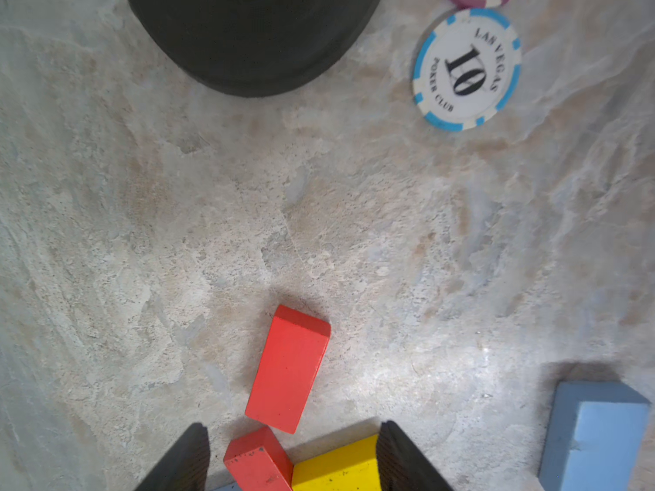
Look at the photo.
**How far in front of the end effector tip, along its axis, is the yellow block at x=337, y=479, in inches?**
around 1.2 in

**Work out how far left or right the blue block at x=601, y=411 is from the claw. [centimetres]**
right: 13.8 cm

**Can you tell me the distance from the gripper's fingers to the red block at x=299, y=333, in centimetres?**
around 5.0 cm

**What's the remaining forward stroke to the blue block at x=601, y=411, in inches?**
around 1.0 in

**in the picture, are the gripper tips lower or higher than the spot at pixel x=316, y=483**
higher

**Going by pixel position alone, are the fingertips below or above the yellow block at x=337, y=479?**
above

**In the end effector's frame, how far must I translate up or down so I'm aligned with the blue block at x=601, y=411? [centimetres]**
down: 2.6 cm

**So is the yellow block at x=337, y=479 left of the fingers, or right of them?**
right

